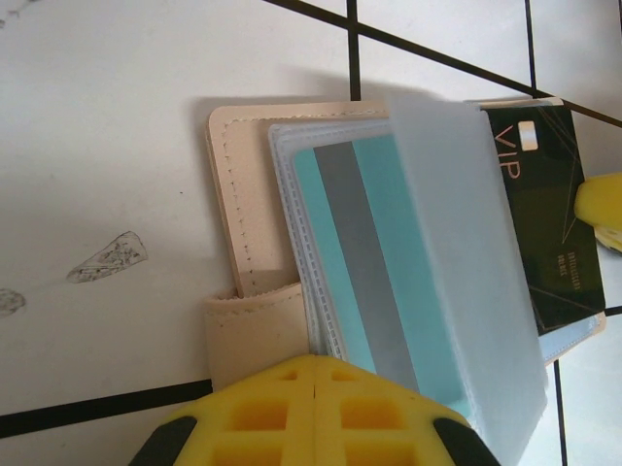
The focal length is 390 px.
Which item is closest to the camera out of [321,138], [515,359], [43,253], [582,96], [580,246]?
[43,253]

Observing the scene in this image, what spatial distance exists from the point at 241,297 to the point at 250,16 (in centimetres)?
7.2

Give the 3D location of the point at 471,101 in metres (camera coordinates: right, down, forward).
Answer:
(0.061, -0.050, 0.143)

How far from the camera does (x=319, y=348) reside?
3.50 inches

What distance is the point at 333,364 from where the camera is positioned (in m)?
0.085

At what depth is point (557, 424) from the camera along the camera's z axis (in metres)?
0.154

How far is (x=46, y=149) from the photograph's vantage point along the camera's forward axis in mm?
74

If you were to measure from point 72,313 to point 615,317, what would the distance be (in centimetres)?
22.9

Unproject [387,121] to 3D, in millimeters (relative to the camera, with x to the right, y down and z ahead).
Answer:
(22, -32, 108)

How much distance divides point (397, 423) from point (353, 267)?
3.7cm

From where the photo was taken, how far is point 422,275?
0.105 m

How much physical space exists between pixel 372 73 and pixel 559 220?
0.093 meters

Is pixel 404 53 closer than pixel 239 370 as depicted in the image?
No

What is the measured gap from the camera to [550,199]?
14.6 cm

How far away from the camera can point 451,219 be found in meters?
0.115

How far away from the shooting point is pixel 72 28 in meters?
0.078

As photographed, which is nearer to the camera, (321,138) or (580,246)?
(321,138)
